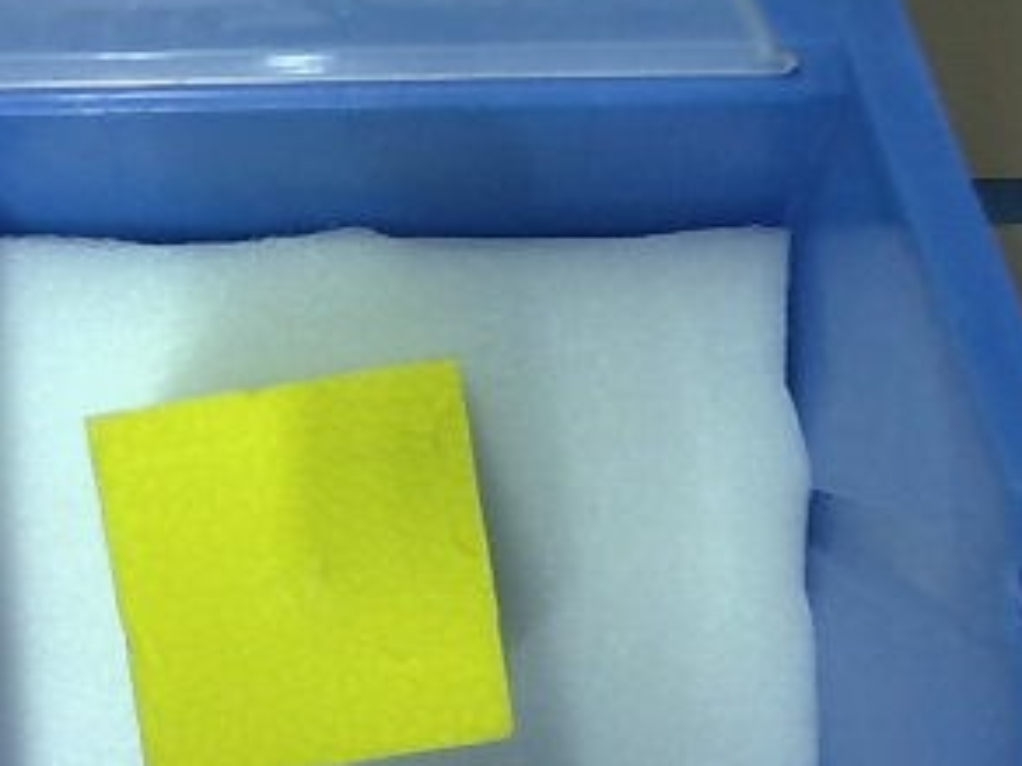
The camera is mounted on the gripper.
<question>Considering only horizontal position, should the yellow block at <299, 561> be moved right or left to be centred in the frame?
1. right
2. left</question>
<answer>1</answer>
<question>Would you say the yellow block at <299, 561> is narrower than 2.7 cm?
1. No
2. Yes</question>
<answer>1</answer>
